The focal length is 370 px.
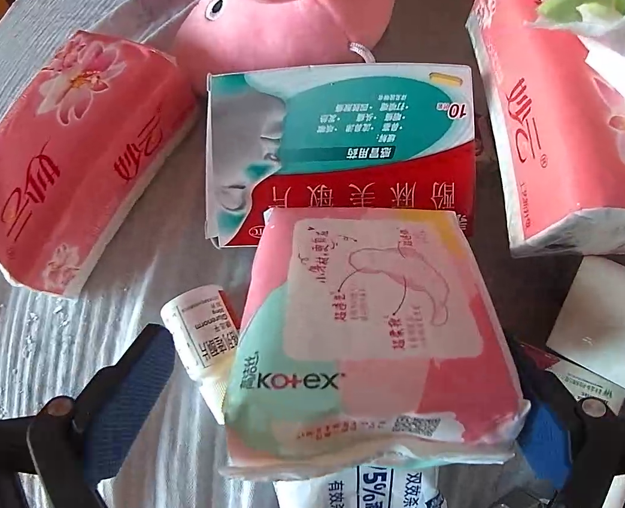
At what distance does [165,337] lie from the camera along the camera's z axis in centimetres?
10.4

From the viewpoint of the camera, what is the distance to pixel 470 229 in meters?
0.138

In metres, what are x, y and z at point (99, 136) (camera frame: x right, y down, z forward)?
(-0.088, -0.046, 0.127)

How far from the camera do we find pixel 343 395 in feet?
0.238

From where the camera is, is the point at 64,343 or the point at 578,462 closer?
the point at 578,462

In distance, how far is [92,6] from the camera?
221 mm

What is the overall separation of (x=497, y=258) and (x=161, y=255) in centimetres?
15.4

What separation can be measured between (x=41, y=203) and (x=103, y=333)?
0.068 metres

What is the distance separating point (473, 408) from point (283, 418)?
0.041 metres

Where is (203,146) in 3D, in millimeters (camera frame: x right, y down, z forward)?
(-55, -53, 173)

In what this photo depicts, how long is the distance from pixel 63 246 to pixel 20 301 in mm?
75

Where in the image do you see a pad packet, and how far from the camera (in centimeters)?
[372,328], 8.4 centimeters

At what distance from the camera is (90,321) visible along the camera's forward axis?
0.154 metres

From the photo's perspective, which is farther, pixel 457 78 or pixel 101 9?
pixel 101 9

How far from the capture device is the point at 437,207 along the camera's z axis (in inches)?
5.29

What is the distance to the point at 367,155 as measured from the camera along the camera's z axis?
13.2 cm

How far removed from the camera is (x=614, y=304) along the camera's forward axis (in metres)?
0.102

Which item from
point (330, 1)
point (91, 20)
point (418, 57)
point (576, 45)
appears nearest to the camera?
point (576, 45)
